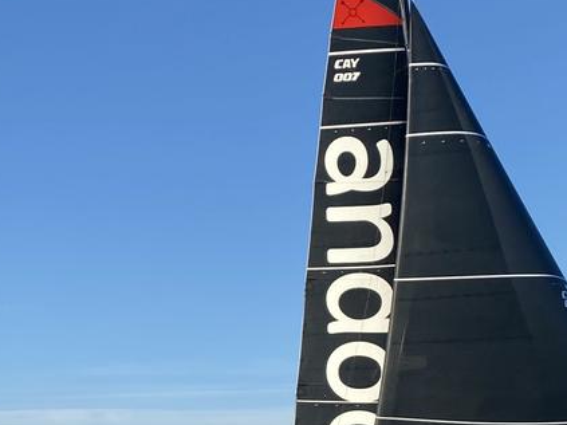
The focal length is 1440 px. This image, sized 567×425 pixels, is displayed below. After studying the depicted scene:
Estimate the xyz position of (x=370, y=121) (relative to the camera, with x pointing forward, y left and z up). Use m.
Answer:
(65.15, -3.88, 4.09)

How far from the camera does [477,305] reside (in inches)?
2253

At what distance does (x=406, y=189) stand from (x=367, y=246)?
6.33 meters

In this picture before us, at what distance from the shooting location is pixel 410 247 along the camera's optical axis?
58.3 meters

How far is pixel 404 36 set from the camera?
65.4 meters

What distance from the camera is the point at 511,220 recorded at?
191 ft

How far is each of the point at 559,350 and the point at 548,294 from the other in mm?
2276

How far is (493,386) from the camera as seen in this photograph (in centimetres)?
5638

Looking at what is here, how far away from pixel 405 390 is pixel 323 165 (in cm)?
1233

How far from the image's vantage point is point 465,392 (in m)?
56.7

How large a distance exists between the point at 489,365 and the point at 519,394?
61.2 inches

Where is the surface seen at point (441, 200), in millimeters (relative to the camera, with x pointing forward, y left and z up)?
(58289, -6279, 486)

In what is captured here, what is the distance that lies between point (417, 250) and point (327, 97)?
1070cm

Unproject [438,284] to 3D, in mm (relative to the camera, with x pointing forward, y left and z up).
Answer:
(57751, -6110, -2861)

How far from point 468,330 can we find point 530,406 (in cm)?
369

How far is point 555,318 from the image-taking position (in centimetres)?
5704

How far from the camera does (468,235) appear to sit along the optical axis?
57.8 metres

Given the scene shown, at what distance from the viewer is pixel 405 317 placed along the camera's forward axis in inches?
2278
